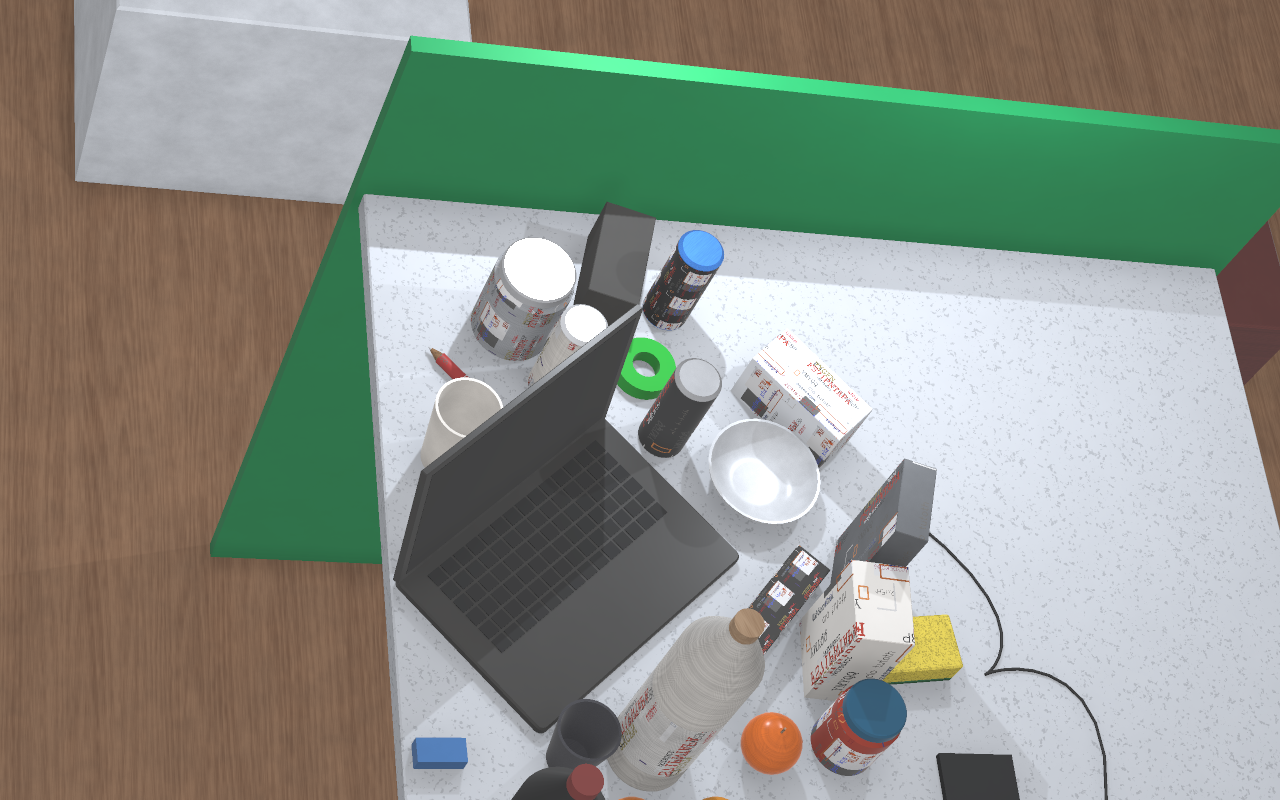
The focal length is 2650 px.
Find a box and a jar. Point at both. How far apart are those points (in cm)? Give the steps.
Box: at (856, 629), depth ≈ 268.8 cm
Jar: at (858, 727), depth ≈ 269.0 cm
Difference across the image ≈ 10.0 cm
Depth difference = 269.0 − 268.8 = 0.2 cm
Distance = √(difference across the image² + depth difference²) = √(10.0² + 0.2²) = 10.0 cm
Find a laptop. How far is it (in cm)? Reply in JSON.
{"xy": [554, 539], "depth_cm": 279.2}
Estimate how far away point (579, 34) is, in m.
4.374
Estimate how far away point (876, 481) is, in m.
2.974
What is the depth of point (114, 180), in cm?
393.3
